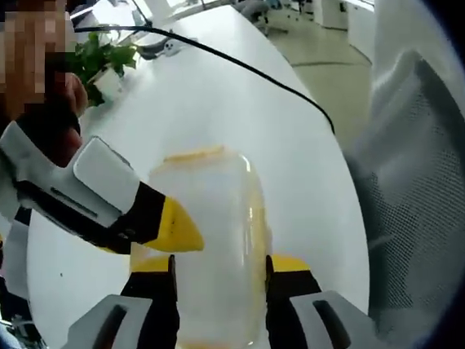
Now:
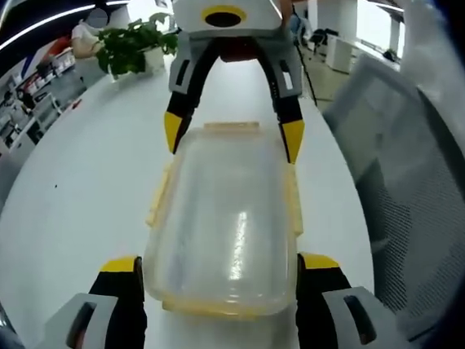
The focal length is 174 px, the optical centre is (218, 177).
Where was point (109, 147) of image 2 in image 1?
hidden
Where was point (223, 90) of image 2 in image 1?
[192, 129]
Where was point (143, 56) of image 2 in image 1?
[95, 87]
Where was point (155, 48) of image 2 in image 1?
[106, 71]
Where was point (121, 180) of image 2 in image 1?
[110, 290]
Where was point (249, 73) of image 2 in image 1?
[226, 80]
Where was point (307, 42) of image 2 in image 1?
[290, 3]
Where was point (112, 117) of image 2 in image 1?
hidden
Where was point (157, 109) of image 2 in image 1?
hidden
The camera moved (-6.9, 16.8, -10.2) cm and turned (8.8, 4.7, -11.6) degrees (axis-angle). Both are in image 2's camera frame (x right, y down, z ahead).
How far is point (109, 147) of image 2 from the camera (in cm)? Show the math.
In image 1: hidden, so can't triangulate
Depth ≈ 31.9 cm
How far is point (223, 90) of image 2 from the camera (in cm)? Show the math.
In image 1: (192, 129)
Lens distortion: too large to triangulate
Depth ≈ 39.1 cm
